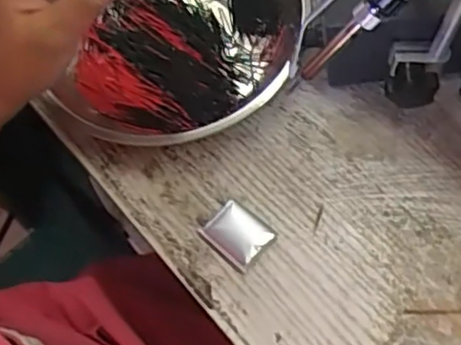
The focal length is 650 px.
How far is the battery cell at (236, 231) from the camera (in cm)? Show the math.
Edges: (215, 214), (259, 254)
True span ≈ 3.7 cm
Span in the image = sqrt((259 - 215)^2 + (254 - 214)^2) = 59 px
Depth = focal length * true span / span in the image = 650 * 3.7 / 59 = 40.8 cm
